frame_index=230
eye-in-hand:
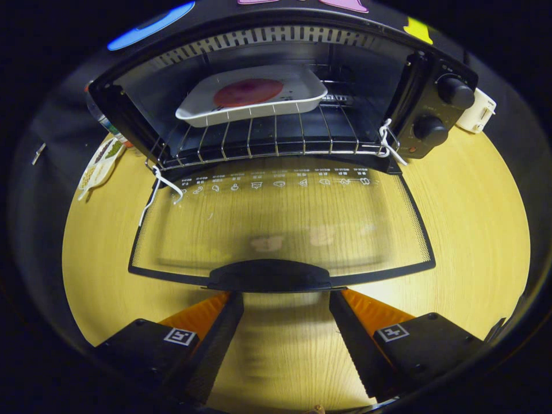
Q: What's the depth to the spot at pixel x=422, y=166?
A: Approximately 19.8 cm
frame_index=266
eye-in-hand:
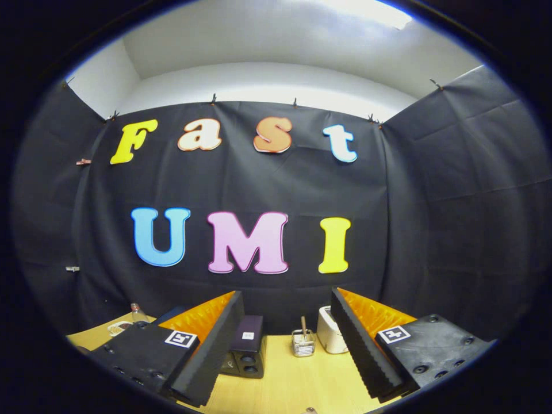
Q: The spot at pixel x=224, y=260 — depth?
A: Approximately 80.2 cm
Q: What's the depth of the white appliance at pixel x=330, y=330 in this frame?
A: Approximately 51.5 cm
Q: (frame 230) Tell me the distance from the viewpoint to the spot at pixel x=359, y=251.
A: Approximately 16.4 cm
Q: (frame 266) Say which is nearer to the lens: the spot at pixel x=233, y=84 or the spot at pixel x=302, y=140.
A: The spot at pixel x=302, y=140
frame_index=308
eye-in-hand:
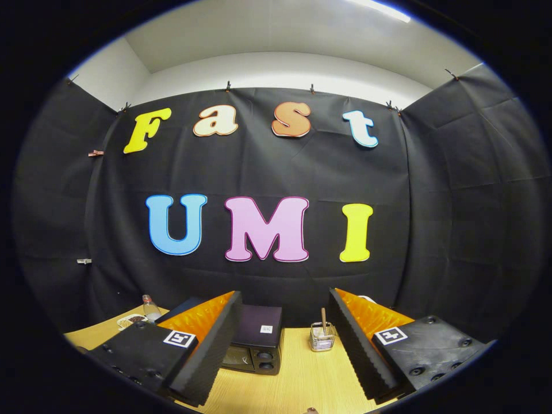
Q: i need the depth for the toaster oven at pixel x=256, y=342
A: Approximately 38.5 cm
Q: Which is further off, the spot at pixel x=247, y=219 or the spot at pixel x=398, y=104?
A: The spot at pixel x=398, y=104
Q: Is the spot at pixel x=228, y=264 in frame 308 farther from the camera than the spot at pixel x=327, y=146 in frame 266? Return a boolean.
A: False
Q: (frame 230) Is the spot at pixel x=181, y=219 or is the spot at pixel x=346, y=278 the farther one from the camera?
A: The spot at pixel x=181, y=219
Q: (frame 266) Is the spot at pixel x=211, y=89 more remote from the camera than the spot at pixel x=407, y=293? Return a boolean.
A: True
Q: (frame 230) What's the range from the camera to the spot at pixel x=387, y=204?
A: Approximately 18.3 cm
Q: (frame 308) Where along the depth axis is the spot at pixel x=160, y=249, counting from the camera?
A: Approximately 78.4 cm
